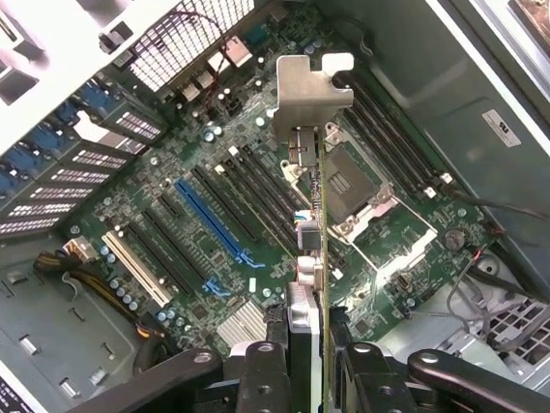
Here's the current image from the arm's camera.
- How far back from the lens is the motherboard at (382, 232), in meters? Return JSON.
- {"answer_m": 0.365}
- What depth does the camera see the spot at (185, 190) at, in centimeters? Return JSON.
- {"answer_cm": 35.7}
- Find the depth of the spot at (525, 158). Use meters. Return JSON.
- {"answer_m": 0.253}
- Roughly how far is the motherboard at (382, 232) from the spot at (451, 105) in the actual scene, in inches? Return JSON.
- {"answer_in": 5.2}
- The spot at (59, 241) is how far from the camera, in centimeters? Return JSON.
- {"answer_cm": 36.2}
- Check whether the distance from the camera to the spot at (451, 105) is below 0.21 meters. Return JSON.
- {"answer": false}
